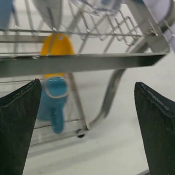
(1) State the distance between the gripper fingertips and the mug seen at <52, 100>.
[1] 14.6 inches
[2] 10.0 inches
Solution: [2] 10.0 inches
